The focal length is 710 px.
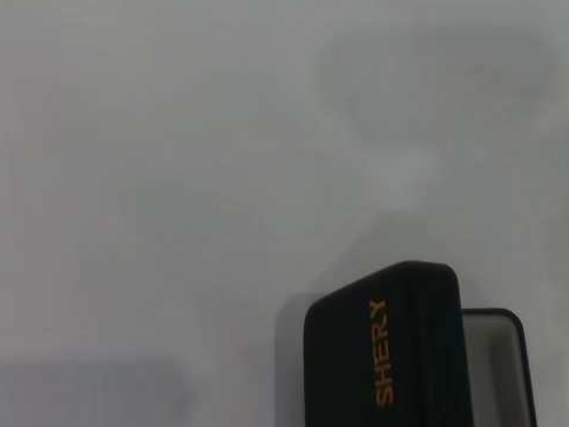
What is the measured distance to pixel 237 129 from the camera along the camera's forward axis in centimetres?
29.9

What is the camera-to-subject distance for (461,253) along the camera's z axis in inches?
11.13

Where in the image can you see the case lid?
(386, 385)

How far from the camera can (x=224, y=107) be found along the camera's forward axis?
0.994 ft

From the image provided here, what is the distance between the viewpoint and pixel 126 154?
29.2 cm

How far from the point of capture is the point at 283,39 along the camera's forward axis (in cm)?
31.7

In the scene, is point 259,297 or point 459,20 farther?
point 459,20

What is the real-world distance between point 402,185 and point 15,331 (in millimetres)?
159

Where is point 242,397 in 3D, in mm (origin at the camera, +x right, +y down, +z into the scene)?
(-15, 66, 257)

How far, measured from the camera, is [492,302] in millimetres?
276

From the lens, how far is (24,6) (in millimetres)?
315

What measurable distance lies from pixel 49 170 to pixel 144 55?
66 millimetres

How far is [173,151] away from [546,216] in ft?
0.504

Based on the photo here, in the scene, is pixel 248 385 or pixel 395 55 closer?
pixel 248 385

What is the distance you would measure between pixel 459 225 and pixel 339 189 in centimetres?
5.0

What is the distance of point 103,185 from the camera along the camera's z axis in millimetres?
286

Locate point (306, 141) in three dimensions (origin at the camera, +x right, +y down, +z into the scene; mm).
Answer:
(9, -30, 299)
